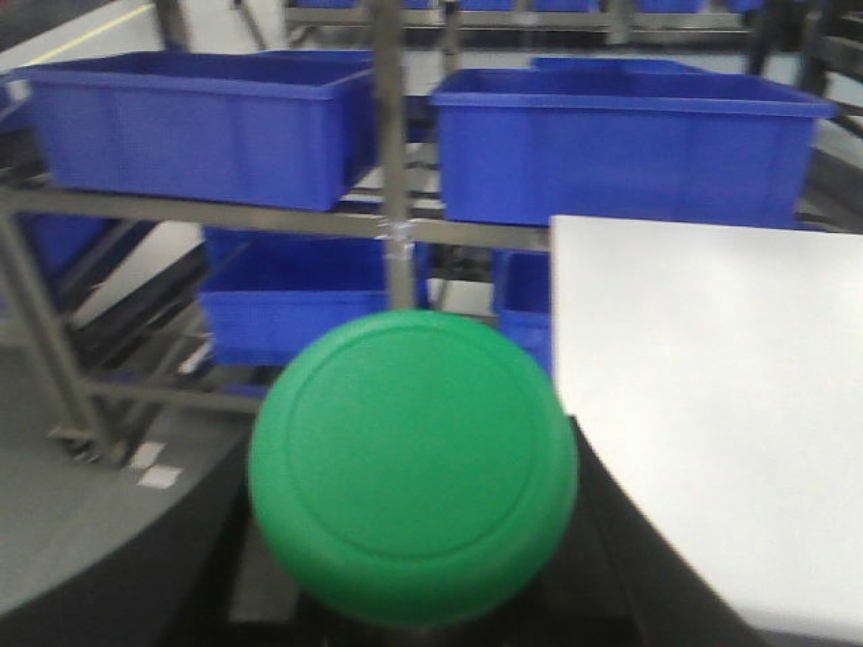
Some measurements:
> Would a 4 in slot accommodate the large round green button at (411, 468) widthwise? Yes or no?
Yes.
> what depth is the large round green button at (411, 468) at
Use inches.
3.0 in.
